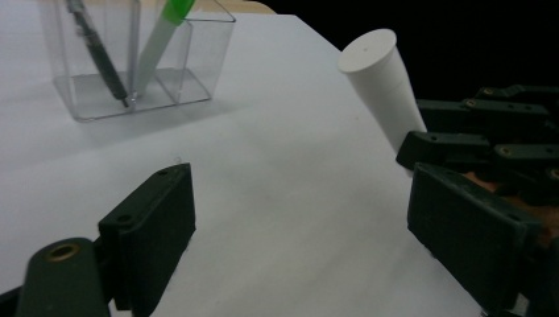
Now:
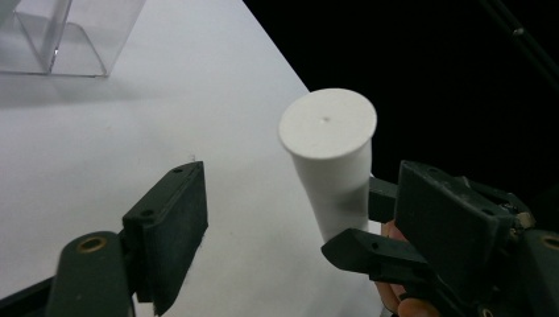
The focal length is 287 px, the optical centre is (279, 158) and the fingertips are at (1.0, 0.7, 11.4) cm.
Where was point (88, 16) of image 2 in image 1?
[194, 59]
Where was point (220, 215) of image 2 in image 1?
[307, 184]
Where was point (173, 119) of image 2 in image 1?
[263, 120]
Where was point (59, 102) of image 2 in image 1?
[187, 121]
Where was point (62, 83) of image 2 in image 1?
[186, 109]
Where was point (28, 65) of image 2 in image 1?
[164, 101]
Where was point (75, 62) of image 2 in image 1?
[188, 93]
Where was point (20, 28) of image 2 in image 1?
[155, 79]
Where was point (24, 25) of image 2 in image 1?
[158, 76]
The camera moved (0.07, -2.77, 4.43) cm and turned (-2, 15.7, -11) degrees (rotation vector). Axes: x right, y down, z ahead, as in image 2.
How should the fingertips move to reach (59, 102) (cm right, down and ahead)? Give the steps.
In image 1: (187, 121)
Lens distortion: small
With the camera's turn undone = (187, 121) rotated by (2, -15.7, 11) degrees = (101, 77)
Parallax in x = 101 - 59 = 42 px
Pixels from centre = 101 - 279 = -178 px
Depth = (focal length * move right - pixels from centre * move ahead) / parallax = (287 * 0.07 - (-178) * 4.43) / 42 = (20.09 - (-788.54)) / 42 = 808.63 / 42 = 19.3 cm
Right of the camera = (x - centre x) * depth / focal length = (59 - 279) * 19.3 / 287 = -14.8 cm
Down from the camera = (y - centre y) * depth / focal length = (102 - 158) * 19.3 / 287 = -3.8 cm
Offset = (right, down, depth) - fingertips = (-14.8, -3.8, 19.3) - (1.0, 0.7, 11.4) = (-15.8, -4.5, 7.9) cm
Between the fingers? no
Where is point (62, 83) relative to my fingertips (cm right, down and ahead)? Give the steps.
In image 1: (186, 109)
Lens distortion: small
With the camera's turn undone = (186, 109) rotated by (2, -15.7, 11) degrees = (102, 63)
Parallax in x = 102 - 62 = 40 px
Pixels from centre = 102 - 279 = -177 px
Depth = (focal length * move right - pixels from centre * move ahead) / parallax = (287 * 0.07 - (-177) * 4.43) / 40 = (20.09 - (-784.11)) / 40 = 804.2 / 40 = 20.1 cm
Right of the camera: about -15.4 cm
Down from the camera: about -5.3 cm
Offset = (right, down, depth) - fingertips = (-15.4, -5.3, 20.1) - (1.0, 0.7, 11.4) = (-16.4, -6.0, 8.7) cm
Between the fingers? no
